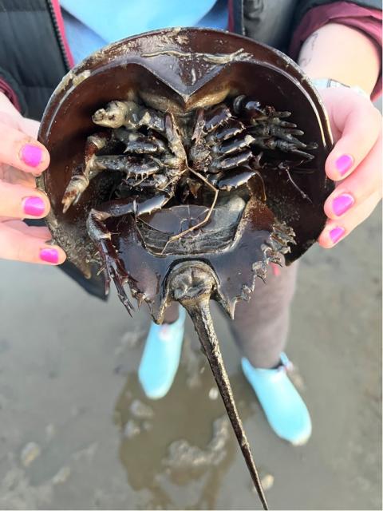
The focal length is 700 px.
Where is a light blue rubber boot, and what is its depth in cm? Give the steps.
Pixel: (161, 357)
Opposite edges: (149, 398), (179, 306)
Size in the image = √((179 − 149)² + (398 − 306)²) = 97 px
Real size ≈ 21.0 cm
Distance = focal length × real size ÷ size in the image = 700 × 21.0 ÷ 97 = 151.5 cm
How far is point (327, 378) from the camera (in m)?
1.535
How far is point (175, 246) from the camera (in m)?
0.912
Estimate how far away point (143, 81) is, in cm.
91.2
